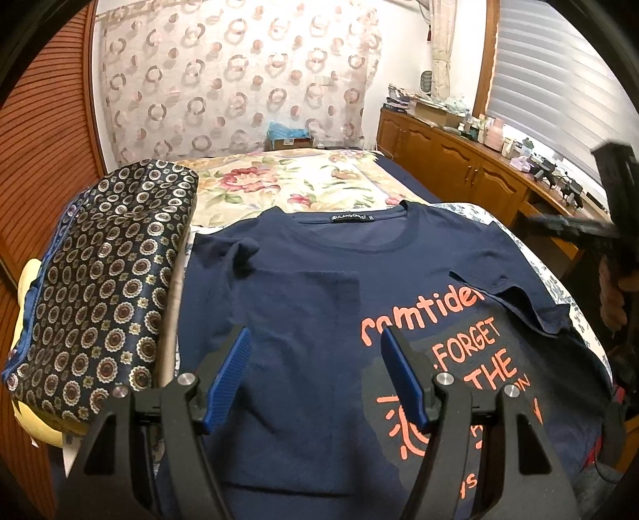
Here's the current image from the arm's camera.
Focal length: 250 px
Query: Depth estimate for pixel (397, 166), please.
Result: About 130.3 cm from the camera.
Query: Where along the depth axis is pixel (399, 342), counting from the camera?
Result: Its depth is about 9.7 cm.
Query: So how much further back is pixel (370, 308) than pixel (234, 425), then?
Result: Estimated 9.1 cm.
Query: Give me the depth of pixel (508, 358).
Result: Its depth is about 17.7 cm.
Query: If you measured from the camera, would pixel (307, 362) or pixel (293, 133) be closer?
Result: Pixel (307, 362) is nearer.
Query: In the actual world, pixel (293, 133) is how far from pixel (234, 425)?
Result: Just about 197.0 cm.
